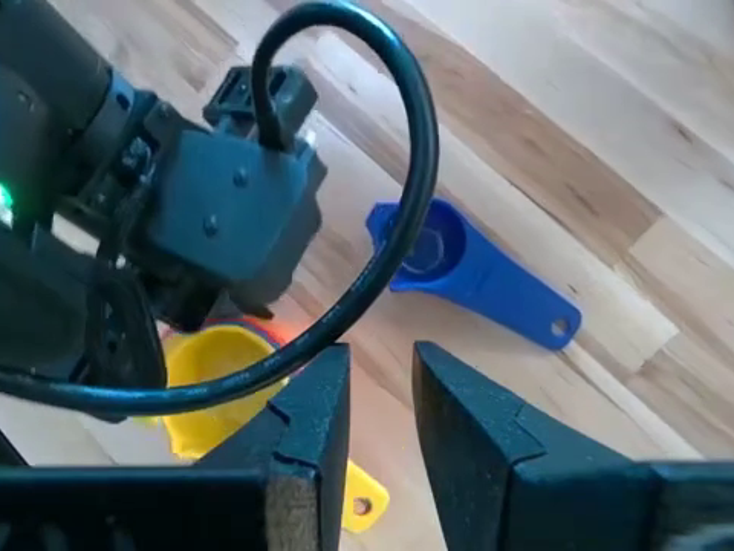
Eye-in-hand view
Question: i need the depth for the lone blue cup at (453, 268)
Answer: Roughly 0.281 m from the viewpoint.

Question: Gripper pointing at the lone blue cup at (453, 268) with under 0.04 m of offset from its axis?
Answer: No.

